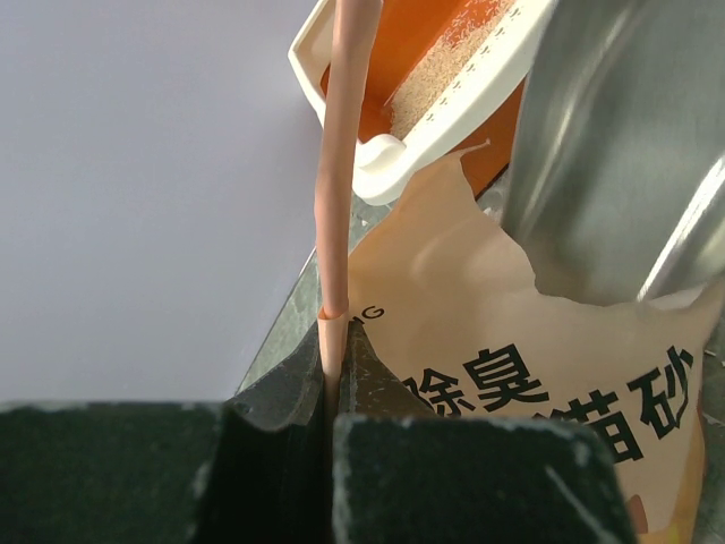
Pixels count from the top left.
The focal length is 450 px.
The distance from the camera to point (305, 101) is twenty-six inches.
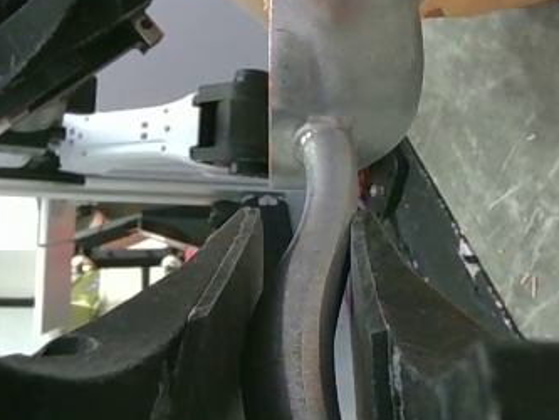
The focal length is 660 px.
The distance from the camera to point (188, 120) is twenty-three inches.
